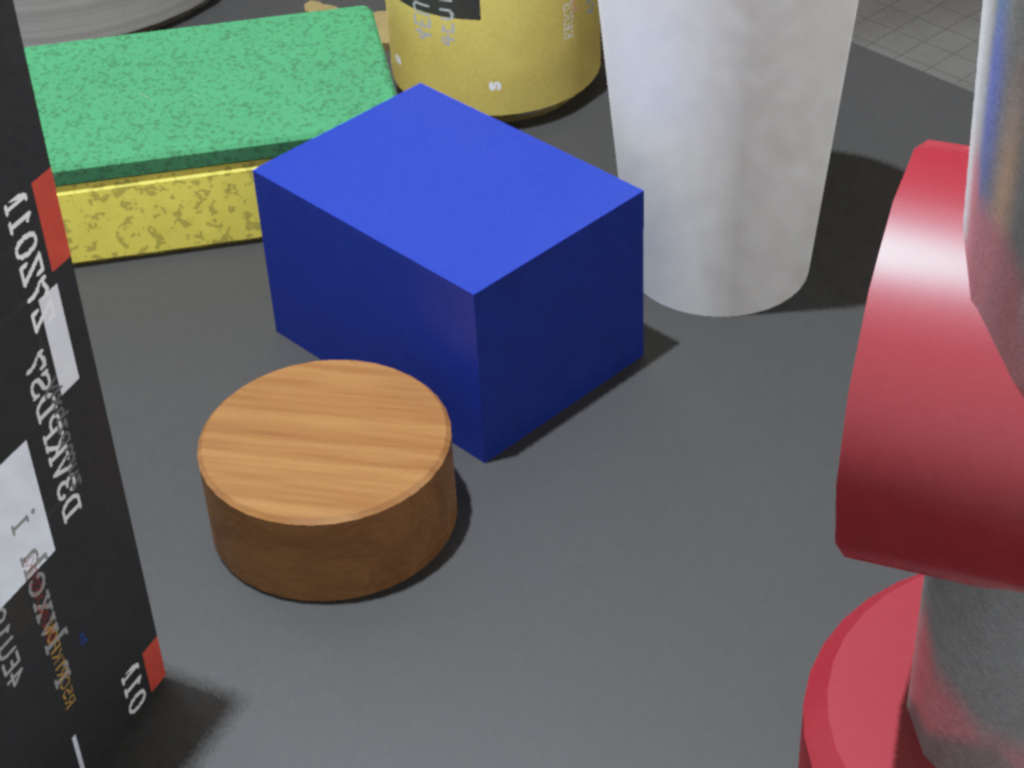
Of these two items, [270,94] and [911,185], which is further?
[270,94]

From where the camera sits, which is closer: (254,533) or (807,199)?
(254,533)

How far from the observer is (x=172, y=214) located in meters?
0.503

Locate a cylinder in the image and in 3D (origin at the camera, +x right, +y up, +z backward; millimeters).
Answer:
(329,479), at (-39, -20, -400)

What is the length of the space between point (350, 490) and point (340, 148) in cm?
10.1

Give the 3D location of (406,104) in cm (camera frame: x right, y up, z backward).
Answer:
(-2.6, 7.0, -47.3)

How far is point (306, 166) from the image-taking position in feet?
1.484

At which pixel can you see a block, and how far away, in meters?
(456, 261), 0.419 meters

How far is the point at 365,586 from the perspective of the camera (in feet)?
1.324

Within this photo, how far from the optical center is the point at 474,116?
467mm

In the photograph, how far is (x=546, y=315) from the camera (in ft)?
1.415

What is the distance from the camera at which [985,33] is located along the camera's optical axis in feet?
0.759

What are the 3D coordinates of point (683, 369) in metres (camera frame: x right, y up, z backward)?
(0.042, 0.004, -0.463)

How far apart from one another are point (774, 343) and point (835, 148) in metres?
0.094

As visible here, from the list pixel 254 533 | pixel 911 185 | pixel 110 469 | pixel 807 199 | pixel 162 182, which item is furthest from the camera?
pixel 162 182

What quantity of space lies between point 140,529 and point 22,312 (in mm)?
119

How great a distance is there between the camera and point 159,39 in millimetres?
541

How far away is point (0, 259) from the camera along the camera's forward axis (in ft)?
1.006

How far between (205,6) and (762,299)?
0.799 ft
